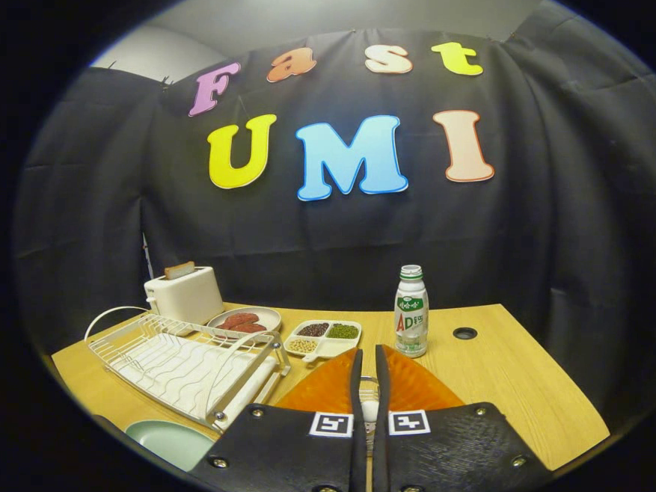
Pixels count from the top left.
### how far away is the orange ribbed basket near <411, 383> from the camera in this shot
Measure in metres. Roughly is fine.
around 0.09 m

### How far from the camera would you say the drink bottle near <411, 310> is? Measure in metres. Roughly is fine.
around 0.37 m

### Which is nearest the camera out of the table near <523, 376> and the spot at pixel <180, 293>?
the table near <523, 376>

